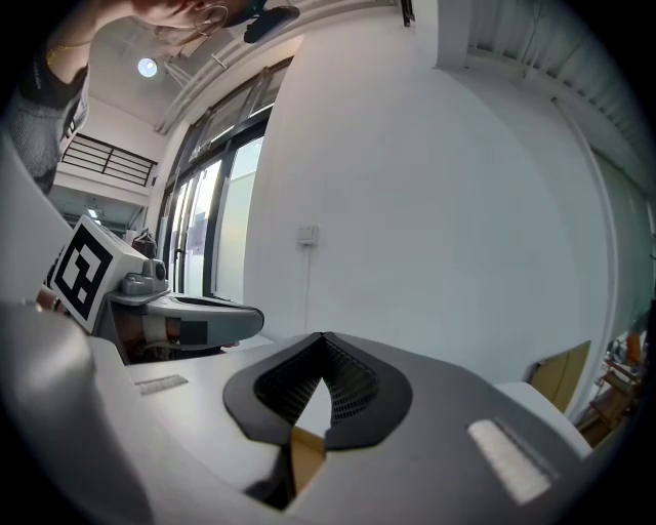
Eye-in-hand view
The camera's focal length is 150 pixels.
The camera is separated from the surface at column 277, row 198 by 72.8 cm.
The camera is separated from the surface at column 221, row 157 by 145.5 cm.
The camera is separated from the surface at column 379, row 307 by 53.2 cm.
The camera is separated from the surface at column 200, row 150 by 164.1 cm.
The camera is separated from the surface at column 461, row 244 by 44.3 cm.
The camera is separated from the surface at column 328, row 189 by 63.5 cm.
